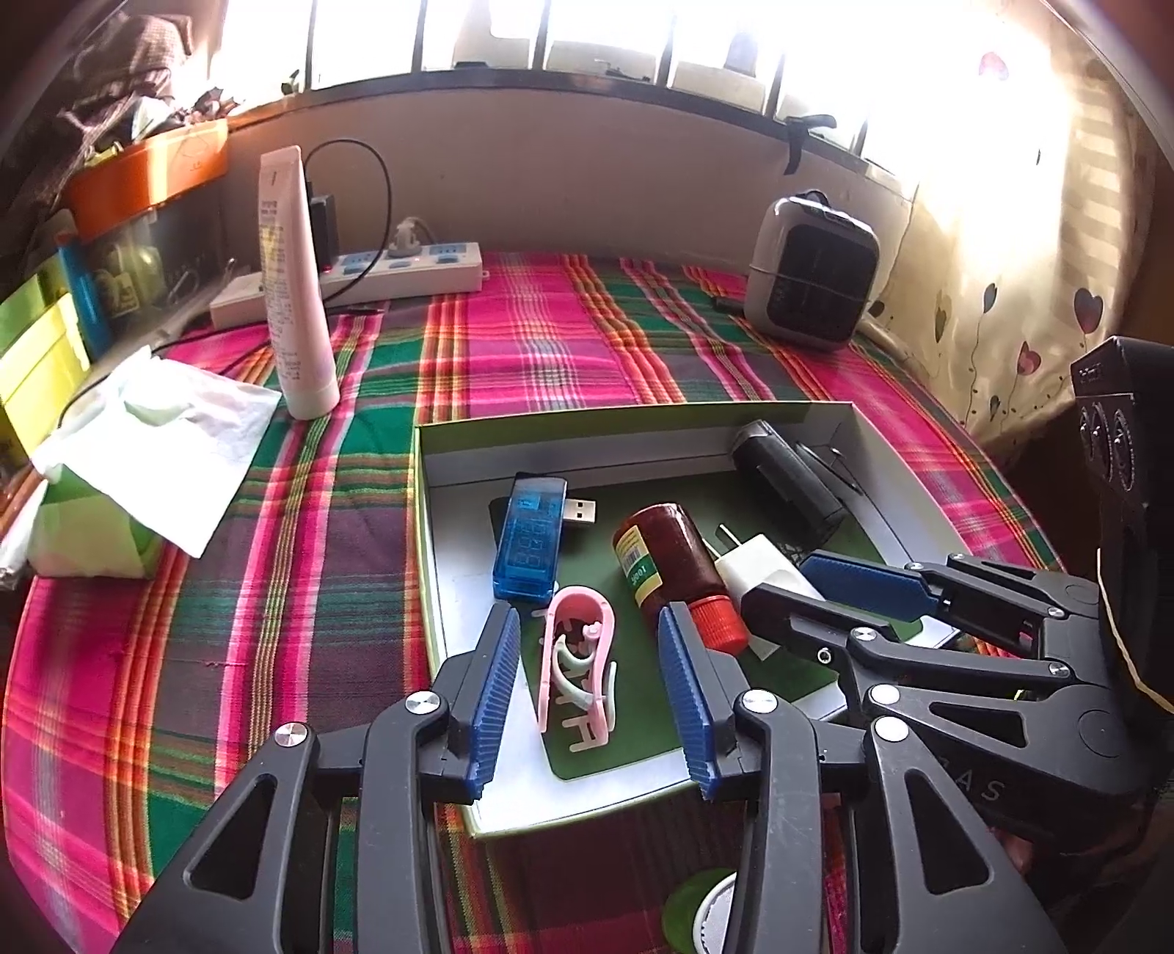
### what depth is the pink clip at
approximately 0.147 m

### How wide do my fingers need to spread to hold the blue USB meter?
approximately 0.021 m

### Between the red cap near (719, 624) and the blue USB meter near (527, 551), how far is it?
approximately 0.070 m

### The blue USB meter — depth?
approximately 0.159 m

